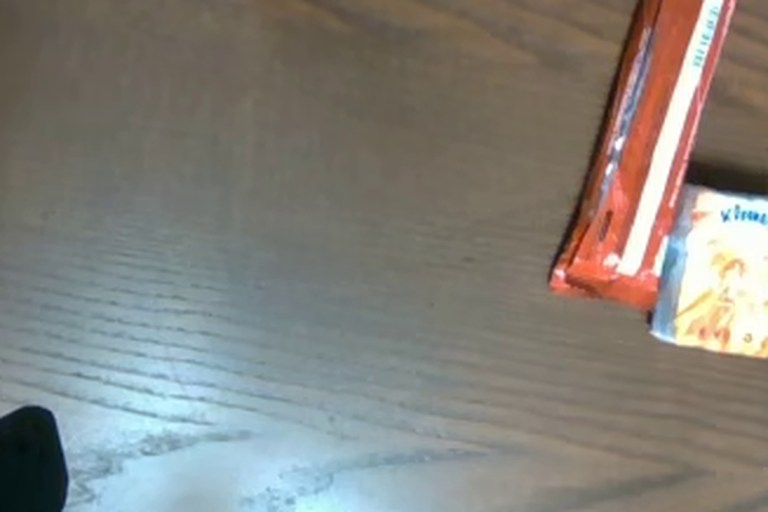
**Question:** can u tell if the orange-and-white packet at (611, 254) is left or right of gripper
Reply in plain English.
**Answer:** Looks like right.

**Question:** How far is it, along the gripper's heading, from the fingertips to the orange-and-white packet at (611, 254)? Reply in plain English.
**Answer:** 22.8 cm.

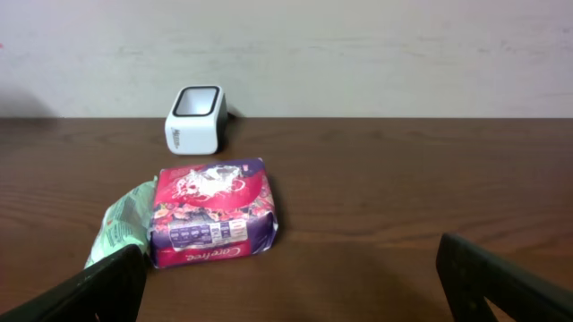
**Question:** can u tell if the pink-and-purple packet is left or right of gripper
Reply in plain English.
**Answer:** Looks like left.

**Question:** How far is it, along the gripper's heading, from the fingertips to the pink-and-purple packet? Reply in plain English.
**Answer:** 15.9 cm.

